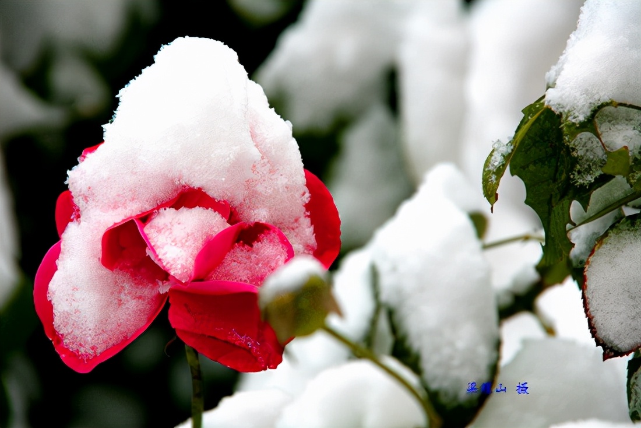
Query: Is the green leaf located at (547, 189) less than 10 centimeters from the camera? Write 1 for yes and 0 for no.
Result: 0
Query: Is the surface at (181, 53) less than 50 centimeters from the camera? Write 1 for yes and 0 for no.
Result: 1
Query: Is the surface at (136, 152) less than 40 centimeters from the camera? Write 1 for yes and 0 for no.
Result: 1
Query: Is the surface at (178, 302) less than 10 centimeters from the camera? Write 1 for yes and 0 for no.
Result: 0
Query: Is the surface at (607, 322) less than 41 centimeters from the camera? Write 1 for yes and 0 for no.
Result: 1
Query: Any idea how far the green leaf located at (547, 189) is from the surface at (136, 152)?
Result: around 92 millimeters
